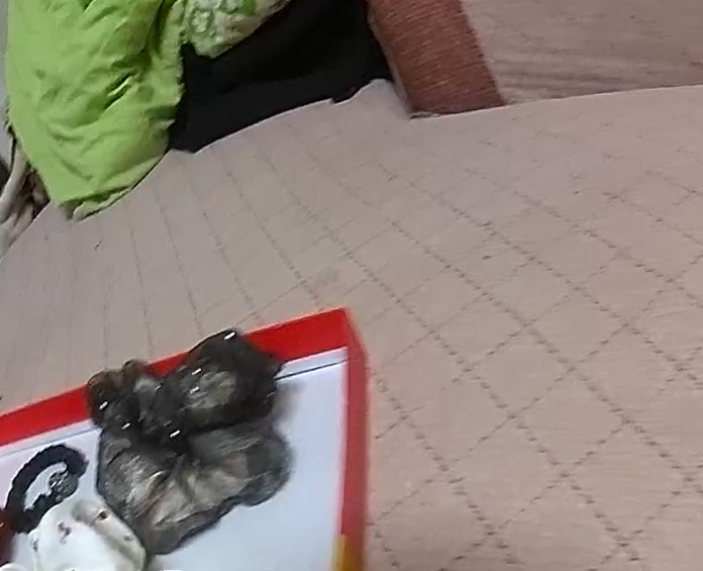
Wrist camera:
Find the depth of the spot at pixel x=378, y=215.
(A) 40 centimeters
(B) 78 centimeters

A

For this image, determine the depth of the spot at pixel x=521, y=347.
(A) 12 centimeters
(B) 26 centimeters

B

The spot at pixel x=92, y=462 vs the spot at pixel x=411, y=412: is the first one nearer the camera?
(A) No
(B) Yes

A

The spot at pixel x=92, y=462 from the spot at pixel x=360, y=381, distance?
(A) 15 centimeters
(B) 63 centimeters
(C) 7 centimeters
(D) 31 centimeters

A

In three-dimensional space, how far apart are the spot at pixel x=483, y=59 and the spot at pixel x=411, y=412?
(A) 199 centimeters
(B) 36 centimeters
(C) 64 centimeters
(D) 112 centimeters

B

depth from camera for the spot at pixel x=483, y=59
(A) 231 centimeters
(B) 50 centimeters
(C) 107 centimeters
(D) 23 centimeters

B

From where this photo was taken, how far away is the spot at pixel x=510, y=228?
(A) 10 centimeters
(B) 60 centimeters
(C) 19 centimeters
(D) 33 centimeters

D

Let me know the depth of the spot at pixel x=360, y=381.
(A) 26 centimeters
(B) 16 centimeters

A

